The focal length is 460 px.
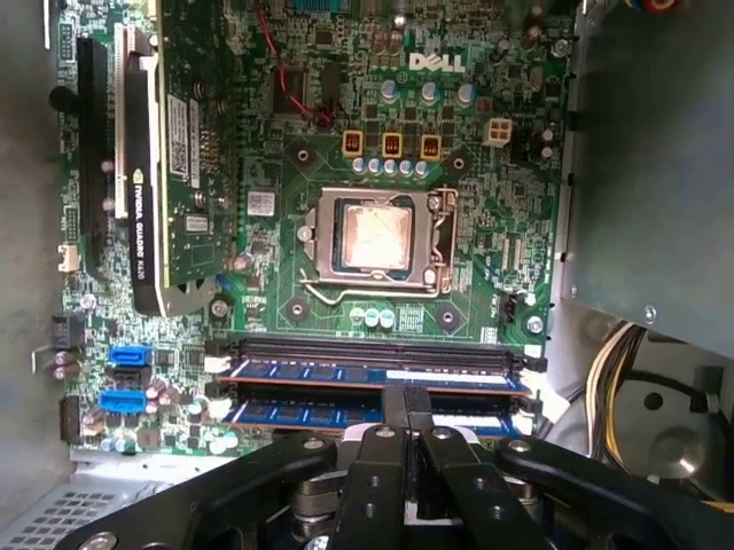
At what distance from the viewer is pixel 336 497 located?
110 millimetres

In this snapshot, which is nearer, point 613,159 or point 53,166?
point 613,159

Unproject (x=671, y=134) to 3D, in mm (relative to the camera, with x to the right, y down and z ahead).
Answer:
(102, -49, 151)

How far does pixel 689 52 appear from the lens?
0.143m

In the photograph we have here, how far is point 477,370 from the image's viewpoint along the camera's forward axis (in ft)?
0.712

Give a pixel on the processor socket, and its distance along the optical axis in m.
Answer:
[372,236], 0.216 m

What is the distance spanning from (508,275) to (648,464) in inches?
5.26

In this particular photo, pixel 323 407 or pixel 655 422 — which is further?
pixel 655 422

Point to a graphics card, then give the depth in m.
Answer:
[142, 173], 0.150 m

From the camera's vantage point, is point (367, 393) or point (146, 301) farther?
point (367, 393)

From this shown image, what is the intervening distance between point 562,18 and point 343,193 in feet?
0.424

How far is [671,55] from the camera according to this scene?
0.152 metres

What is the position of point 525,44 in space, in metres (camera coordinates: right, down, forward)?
(0.074, -0.110, 0.210)

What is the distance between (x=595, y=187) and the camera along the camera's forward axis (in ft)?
0.663

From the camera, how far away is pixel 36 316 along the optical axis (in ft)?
0.691

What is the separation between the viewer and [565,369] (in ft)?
0.773

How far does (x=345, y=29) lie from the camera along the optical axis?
0.211 metres

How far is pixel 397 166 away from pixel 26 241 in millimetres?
173

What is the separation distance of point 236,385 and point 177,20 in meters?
0.152
